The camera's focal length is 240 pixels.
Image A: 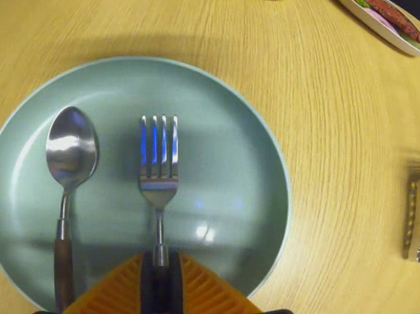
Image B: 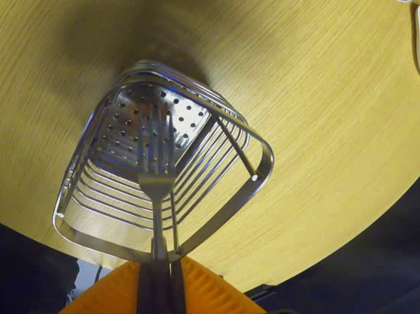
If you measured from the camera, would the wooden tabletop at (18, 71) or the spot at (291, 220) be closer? The wooden tabletop at (18, 71)
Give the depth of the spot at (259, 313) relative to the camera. 7.5 centimetres
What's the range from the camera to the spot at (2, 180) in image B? 16.8 centimetres
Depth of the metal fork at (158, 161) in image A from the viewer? 15.1 centimetres
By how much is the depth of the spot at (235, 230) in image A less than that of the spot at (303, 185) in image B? 8.7 centimetres
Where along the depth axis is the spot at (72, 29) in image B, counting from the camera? 12.6 centimetres
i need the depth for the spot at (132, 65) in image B 14.6 centimetres
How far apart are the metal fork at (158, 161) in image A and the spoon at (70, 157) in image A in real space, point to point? 6.4 centimetres
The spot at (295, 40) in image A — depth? 20.8 centimetres
